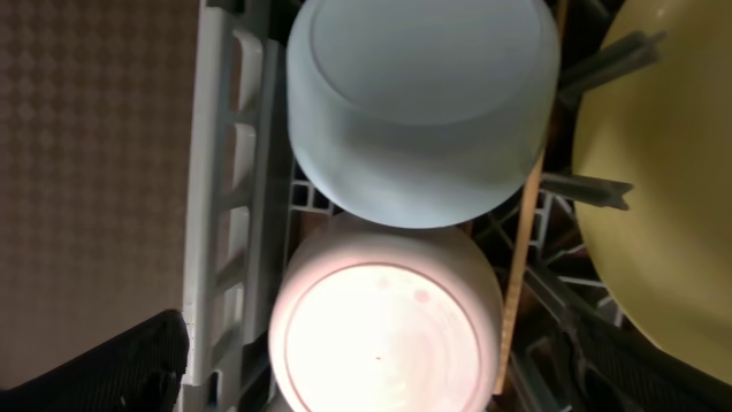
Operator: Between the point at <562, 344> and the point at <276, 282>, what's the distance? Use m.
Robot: I'd say 0.169 meters.
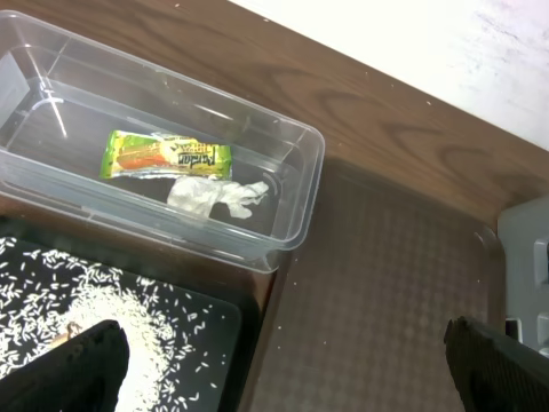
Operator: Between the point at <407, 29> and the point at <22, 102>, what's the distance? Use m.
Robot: I'd say 0.485 meters.
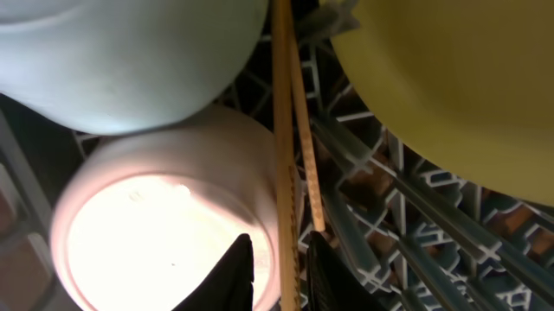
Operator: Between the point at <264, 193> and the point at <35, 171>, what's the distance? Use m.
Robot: I'd say 0.120 meters.
